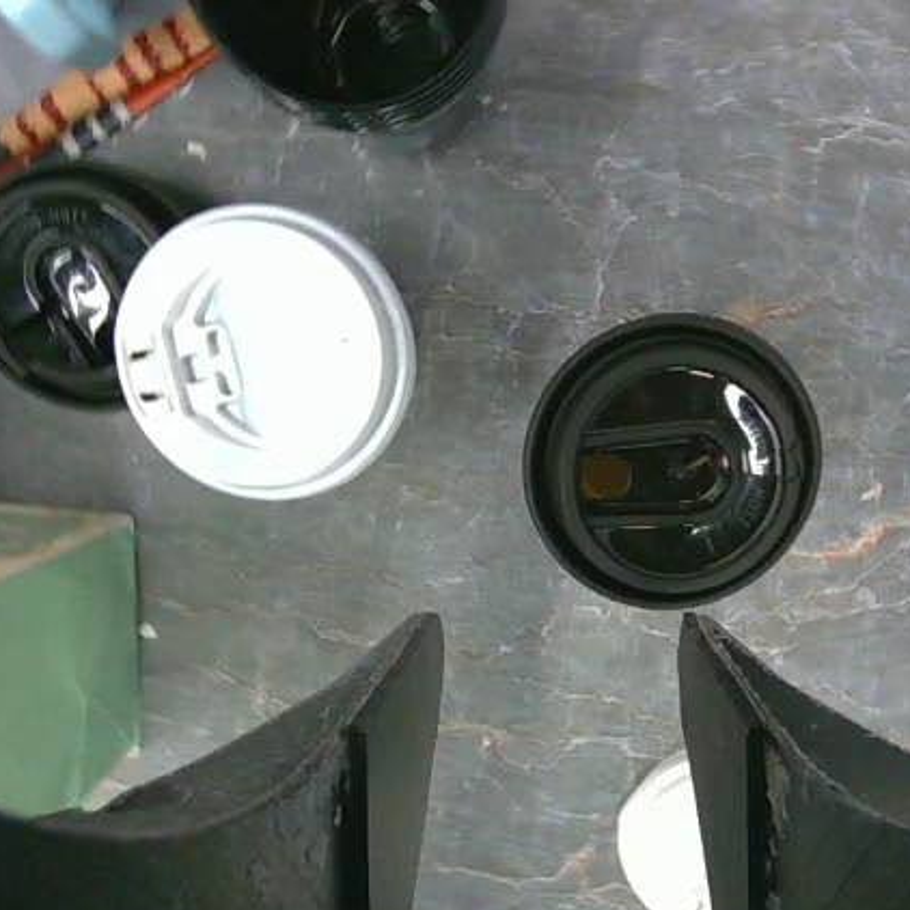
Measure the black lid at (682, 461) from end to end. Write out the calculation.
True size: about 8.7 cm
Endpoints: (525, 461), (820, 461)
Apparent size = 820 - 525 = 295 px
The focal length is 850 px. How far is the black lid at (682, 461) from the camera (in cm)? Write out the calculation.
Distance = focal length * true size / apparent size = 850 * 8.7 / 295 = 25.1 cm
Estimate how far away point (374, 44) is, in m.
0.323
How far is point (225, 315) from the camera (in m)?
0.251
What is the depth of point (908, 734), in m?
0.395
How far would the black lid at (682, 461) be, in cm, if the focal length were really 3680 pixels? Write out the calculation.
Distance = focal length * true size / apparent size = 3680 * 8.7 / 295 = 108.5 cm
